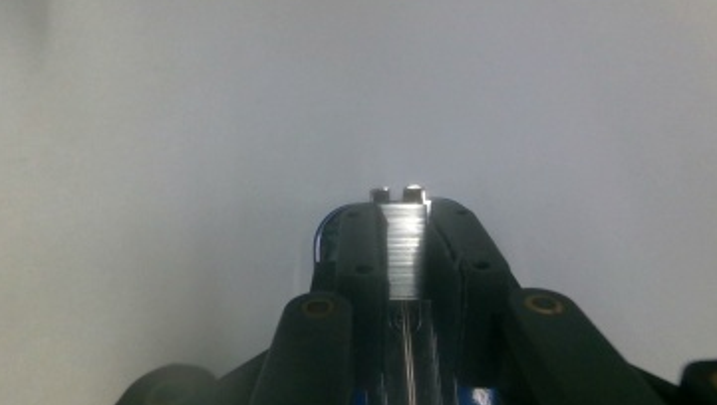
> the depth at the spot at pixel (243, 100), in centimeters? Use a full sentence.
The photo places the spot at pixel (243, 100) at a depth of 17.7 cm.
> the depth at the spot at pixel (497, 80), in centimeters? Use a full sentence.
The photo places the spot at pixel (497, 80) at a depth of 16.8 cm.
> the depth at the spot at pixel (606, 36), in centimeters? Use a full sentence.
The photo places the spot at pixel (606, 36) at a depth of 17.0 cm.
